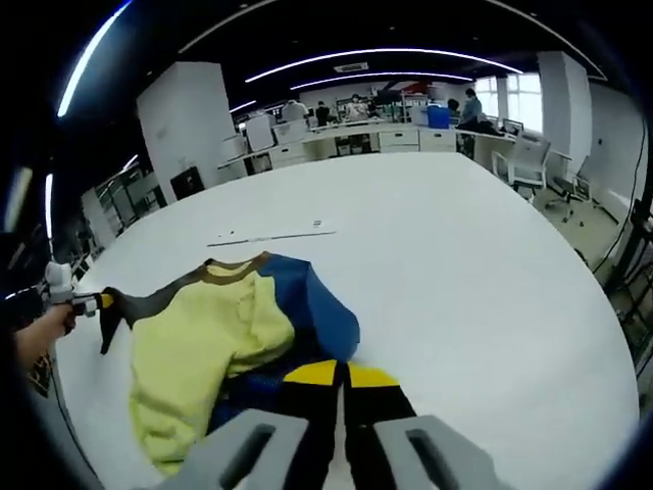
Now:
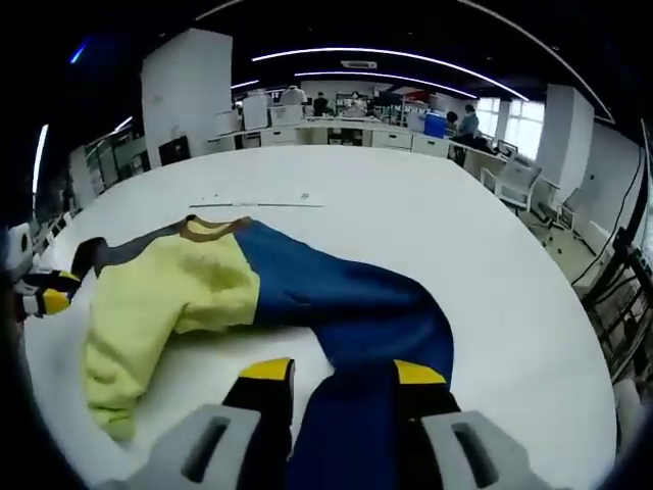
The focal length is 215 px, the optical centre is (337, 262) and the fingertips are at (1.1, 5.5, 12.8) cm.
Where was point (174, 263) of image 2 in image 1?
[203, 310]
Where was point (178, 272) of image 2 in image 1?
[207, 318]
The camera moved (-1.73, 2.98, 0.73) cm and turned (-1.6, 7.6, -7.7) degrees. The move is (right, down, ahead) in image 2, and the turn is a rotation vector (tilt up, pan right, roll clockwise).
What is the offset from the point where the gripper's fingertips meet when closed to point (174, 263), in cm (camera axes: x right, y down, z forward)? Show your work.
Match in image 1: (203, 310)
Lens distortion: too large to triangulate
Depth ≈ 21.4 cm
Right of the camera ≈ -20.4 cm
Down from the camera ≈ 0.2 cm
Offset = (right, down, depth) - fingertips = (-20.4, 0.2, 21.4) - (1.1, 5.5, 12.8) = (-21.5, -5.3, 8.6) cm
Between the fingers? no
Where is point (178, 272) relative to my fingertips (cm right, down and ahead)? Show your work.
Match in image 1: (207, 318)
Lens distortion: too large to triangulate
Depth ≈ 20.4 cm
Right of the camera ≈ -18.9 cm
Down from the camera ≈ 1.2 cm
Offset = (right, down, depth) - fingertips = (-18.9, 1.2, 20.4) - (1.1, 5.5, 12.8) = (-20.0, -4.3, 7.6) cm
Between the fingers? no
